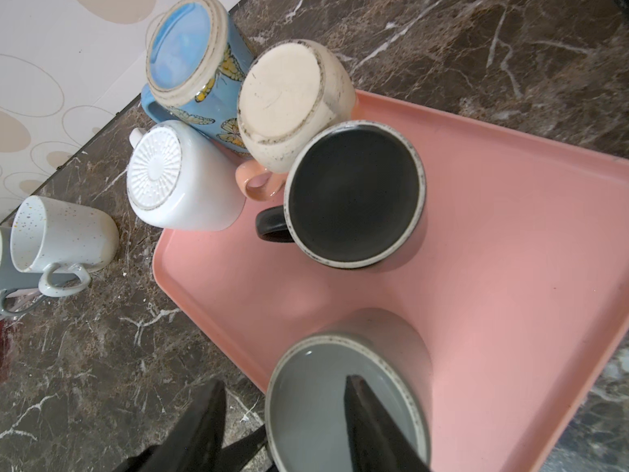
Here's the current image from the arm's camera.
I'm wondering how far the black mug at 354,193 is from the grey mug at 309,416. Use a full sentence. Taking depth into account, the grey mug at 309,416 and the black mug at 354,193 are 11.0cm apart.
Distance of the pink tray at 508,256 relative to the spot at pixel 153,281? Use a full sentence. The estimated distance from the pink tray at 508,256 to the spot at pixel 153,281 is 37.3cm.
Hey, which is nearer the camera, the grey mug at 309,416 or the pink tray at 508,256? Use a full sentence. Comparing how far the grey mug at 309,416 and the pink tray at 508,256 are from the camera, the nearer is the grey mug.
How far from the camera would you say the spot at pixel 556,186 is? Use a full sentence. The spot at pixel 556,186 sits 20.3cm from the camera.
